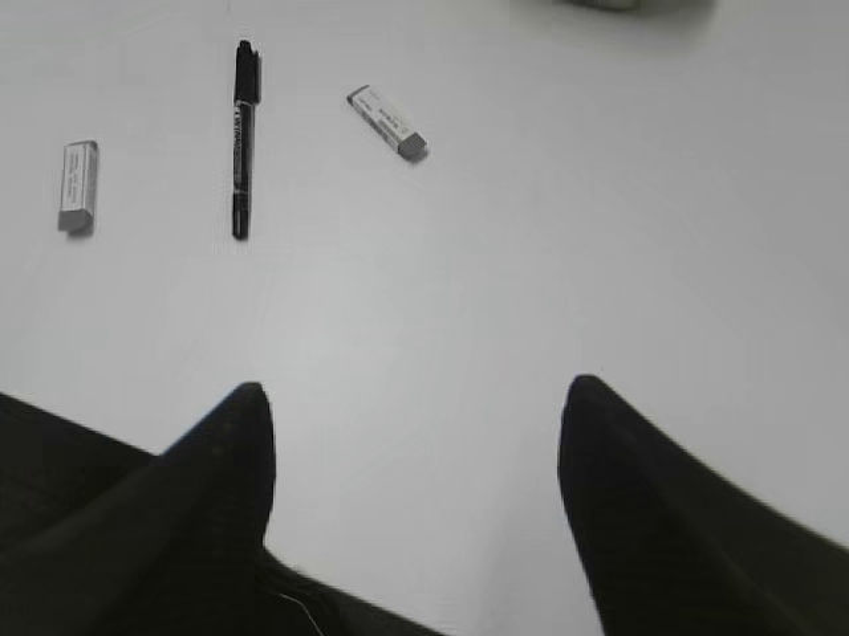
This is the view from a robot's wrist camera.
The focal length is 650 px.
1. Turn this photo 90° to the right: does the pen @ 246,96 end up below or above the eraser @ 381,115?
Above.
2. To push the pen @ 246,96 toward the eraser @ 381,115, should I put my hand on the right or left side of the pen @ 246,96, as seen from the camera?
Left.
